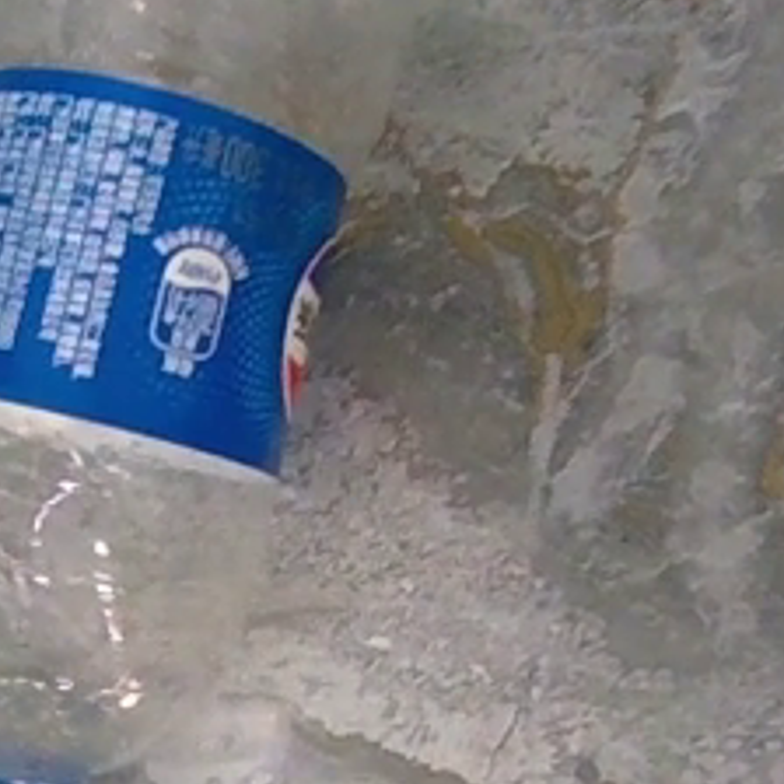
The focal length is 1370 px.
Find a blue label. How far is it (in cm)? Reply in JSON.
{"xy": [120, 239], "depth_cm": 16.3}
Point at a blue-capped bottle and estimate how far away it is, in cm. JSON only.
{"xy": [183, 15], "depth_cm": 16.6}
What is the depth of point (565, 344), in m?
0.193
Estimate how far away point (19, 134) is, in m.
0.167
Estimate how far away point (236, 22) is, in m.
0.167
